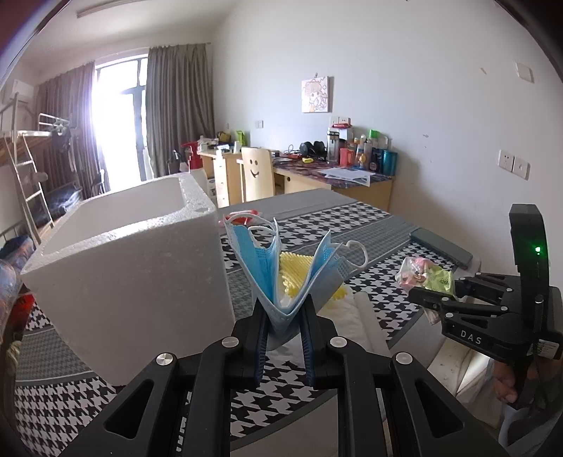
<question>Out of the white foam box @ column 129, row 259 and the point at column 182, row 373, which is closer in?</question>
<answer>the point at column 182, row 373</answer>
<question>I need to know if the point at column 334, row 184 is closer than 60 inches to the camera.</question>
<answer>yes</answer>
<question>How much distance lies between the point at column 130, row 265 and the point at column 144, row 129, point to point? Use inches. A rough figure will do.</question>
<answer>approximately 154 inches</answer>
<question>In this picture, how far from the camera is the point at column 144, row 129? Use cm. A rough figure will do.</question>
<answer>approximately 268 centimeters</answer>
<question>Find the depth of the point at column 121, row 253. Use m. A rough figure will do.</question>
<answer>approximately 0.11 meters</answer>
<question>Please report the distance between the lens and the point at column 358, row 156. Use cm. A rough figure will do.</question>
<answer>approximately 119 centimeters</answer>
